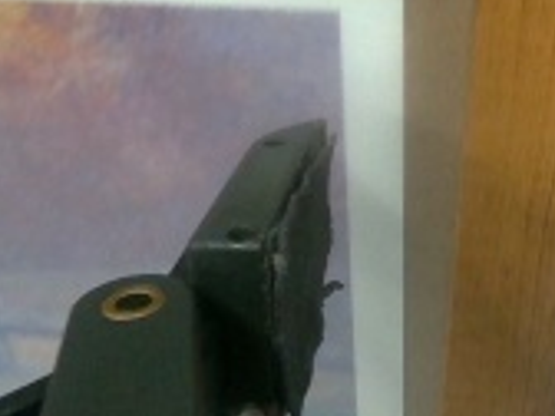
depth of the spot at (256, 328) (centimetres): 7.5
the spot at (156, 328) distance from lens (centimetres): 6.7
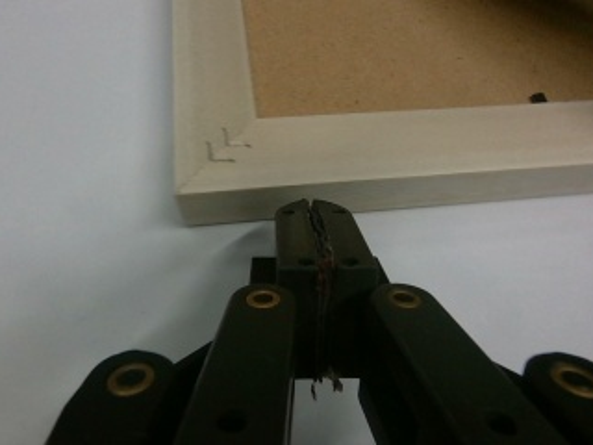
depth of the spot at (278, 293) (centimetres): 7.2
the spot at (412, 108) distance from lens (centimetres): 13.7
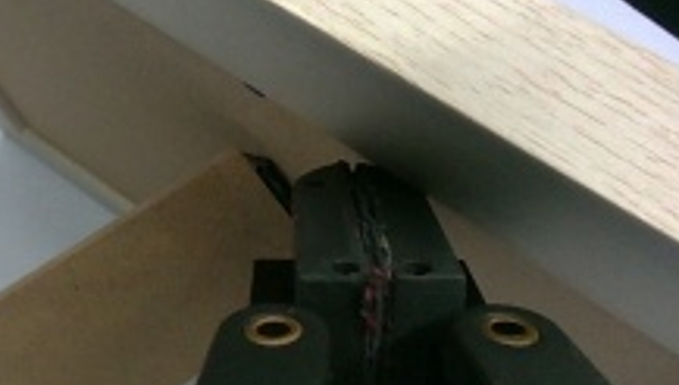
depth of the spot at (57, 179) (centimetres): 27.8
the spot at (111, 107) distance from lens (centimetres): 20.6
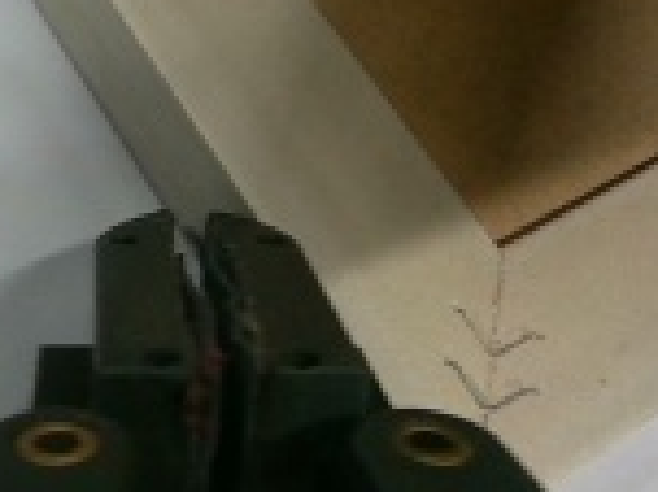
depth of the spot at (311, 198) (centimetres): 10.2
the spot at (424, 389) distance from lens (centimetres): 10.0
